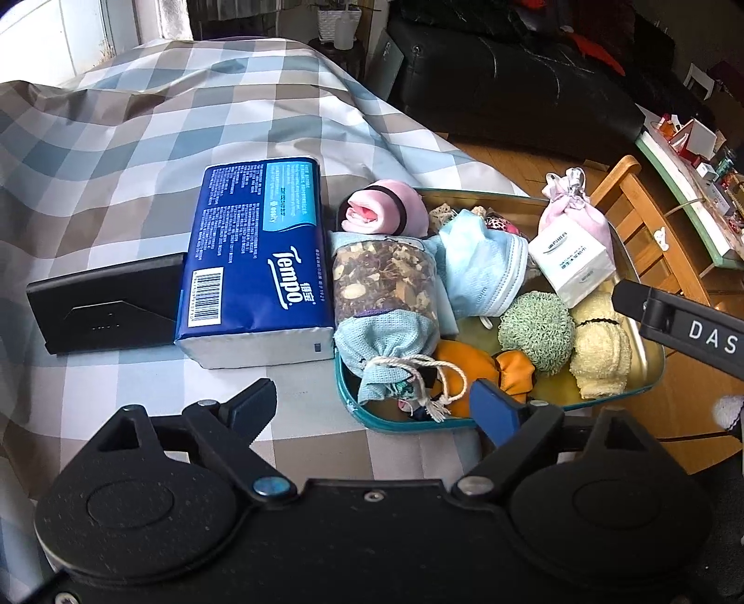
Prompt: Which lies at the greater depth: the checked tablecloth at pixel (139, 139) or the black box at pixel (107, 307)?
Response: The checked tablecloth is farther.

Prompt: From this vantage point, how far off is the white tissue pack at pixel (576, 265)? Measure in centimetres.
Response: Roughly 22.3 cm from the viewpoint.

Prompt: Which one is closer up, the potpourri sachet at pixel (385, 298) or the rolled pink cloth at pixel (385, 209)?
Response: The potpourri sachet is closer.

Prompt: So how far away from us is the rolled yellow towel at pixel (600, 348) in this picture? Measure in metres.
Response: Roughly 0.220 m from the viewpoint.

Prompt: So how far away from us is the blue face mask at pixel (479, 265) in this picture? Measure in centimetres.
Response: That's 23.7 cm.

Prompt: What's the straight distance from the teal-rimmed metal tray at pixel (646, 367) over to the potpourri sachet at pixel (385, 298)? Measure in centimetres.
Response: About 27.7 cm apart.

